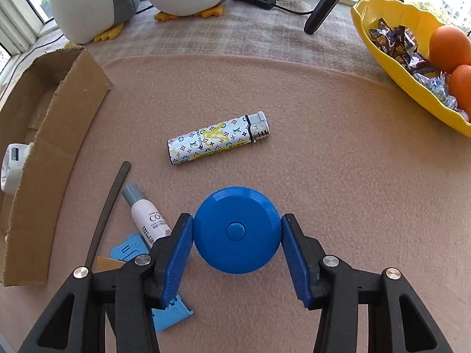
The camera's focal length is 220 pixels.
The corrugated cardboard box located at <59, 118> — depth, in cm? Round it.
15 cm
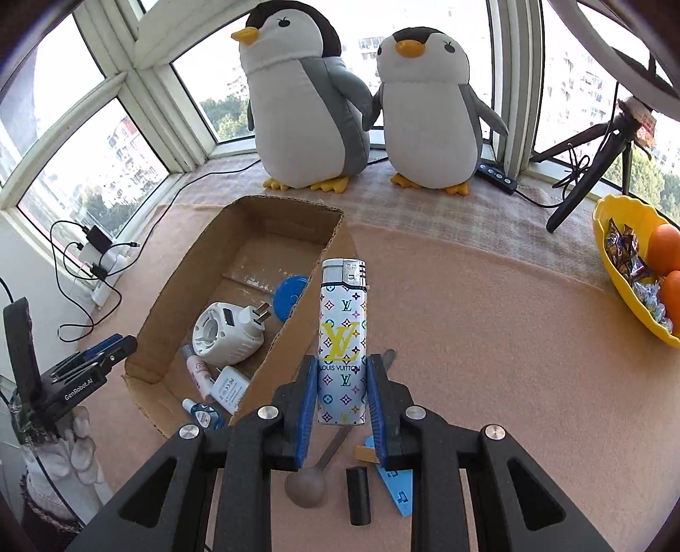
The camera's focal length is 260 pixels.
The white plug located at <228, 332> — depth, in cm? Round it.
21 cm
